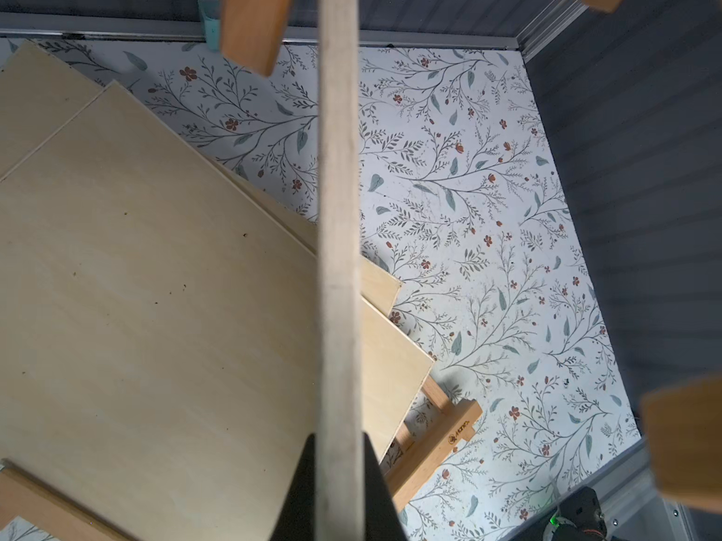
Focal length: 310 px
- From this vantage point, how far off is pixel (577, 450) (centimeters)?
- 53.6 centimeters
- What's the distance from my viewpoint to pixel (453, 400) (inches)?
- 17.9 inches
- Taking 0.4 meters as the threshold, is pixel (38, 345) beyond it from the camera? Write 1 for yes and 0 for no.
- 0
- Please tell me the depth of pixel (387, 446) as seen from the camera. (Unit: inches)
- 13.0 inches
